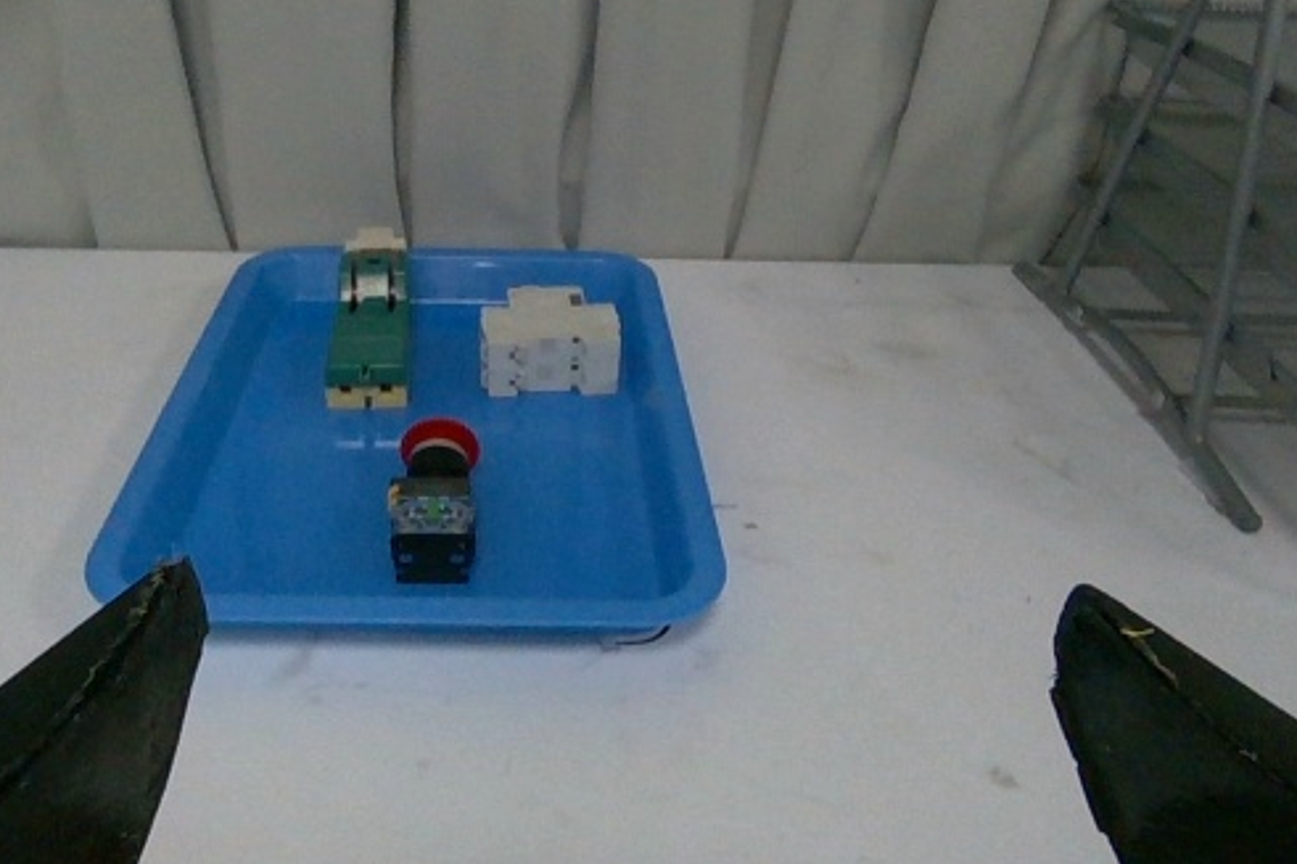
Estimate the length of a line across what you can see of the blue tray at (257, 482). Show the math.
Real span ≈ 26.5 cm
Edge pixels: (152, 433), (696, 446)
Apparent span = sqrt((696 - 152)^2 + (446 - 433)^2) = 544 px
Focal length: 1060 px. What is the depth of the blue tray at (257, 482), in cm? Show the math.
Distance = focal length * real span / apparent span = 1060 * 26.5 / 544 = 51.6 cm
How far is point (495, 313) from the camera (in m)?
0.620
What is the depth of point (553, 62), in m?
0.659
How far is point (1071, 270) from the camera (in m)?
0.698
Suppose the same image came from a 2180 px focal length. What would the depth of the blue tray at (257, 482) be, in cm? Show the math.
Distance = focal length * real span / apparent span = 2180 * 26.5 / 544 = 106.2 cm
